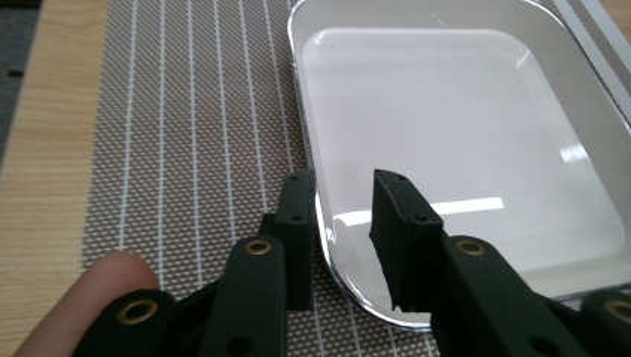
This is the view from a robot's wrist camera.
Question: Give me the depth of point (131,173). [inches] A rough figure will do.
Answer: 5 inches

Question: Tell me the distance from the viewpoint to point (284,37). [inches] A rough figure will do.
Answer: 6 inches

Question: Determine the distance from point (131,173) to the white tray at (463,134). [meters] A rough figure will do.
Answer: 0.15 meters

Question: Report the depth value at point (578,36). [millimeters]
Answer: 199 millimeters

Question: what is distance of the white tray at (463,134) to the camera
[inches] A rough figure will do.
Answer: 6 inches

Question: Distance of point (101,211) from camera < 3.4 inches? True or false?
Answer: False

